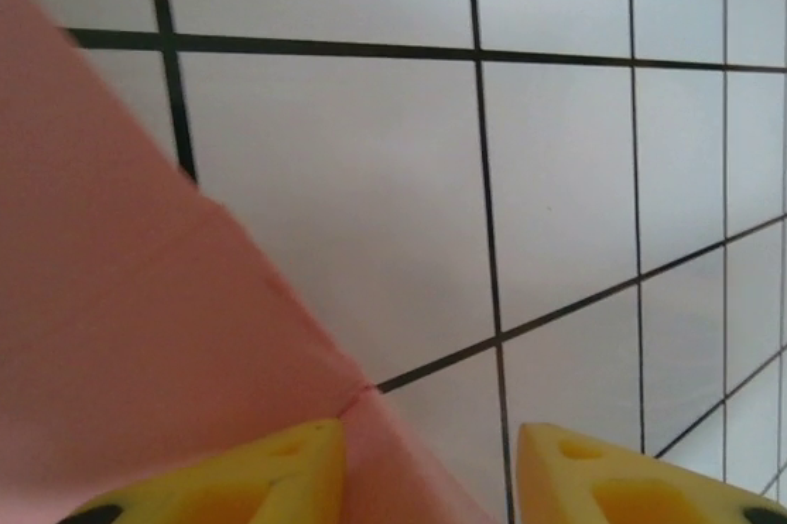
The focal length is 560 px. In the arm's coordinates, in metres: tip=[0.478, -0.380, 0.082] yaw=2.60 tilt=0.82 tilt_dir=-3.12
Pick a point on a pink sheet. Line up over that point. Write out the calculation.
Pink sheet: pixel (144, 343)
Where the gripper would land: (312, 393)
Error right in the image ≈ -0.030 m
Error up in the image ≈ 0.013 m
Image right, in the arm's axes = (cos(yaw), sin(yaw)) = (cos(2.60), sin(2.60)) = (-0.857, 0.516)
Image up, in the arm's axes = (-sin(yaw), cos(yaw)) = (-0.516, -0.857)
Move = error right × image right + error up × image up = -0.030 × (-0.857, 0.516) + 0.013 × (-0.516, -0.857) = (0.019, -0.027) m
Goal = tip + move = (0.478, -0.380) + (0.019, -0.027) = (0.497, -0.407) m
Distance to move = √(0.019² + (-0.027)²) = 0.033 m
Lined up to begin with (within 0.02 m)? 0.033 ≥ 0.02, so no
